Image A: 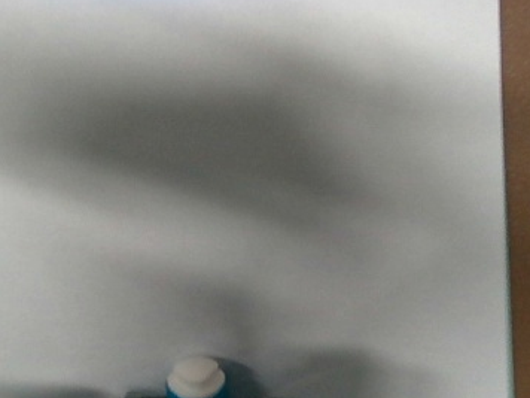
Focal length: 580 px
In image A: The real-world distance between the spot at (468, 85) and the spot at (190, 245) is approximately 78 mm.
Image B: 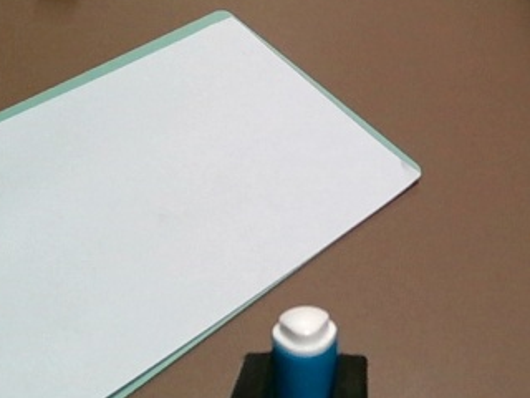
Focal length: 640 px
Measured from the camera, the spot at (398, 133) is 430 mm away.
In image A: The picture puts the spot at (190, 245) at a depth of 147 mm.
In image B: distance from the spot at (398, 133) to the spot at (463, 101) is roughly 60 mm
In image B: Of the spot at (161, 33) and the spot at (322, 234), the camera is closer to the spot at (322, 234).
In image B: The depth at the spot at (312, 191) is 401 mm.
